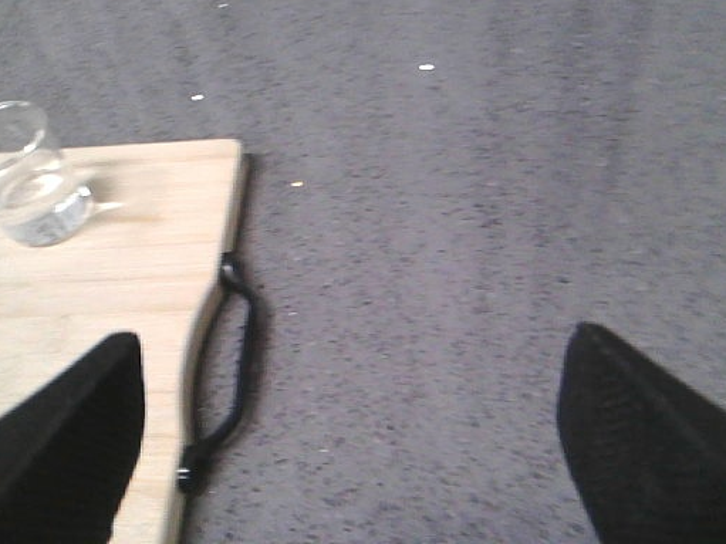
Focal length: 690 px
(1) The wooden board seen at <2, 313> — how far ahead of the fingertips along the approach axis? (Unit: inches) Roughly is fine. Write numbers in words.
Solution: Eight inches.
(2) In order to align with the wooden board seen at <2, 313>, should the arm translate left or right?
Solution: Left.
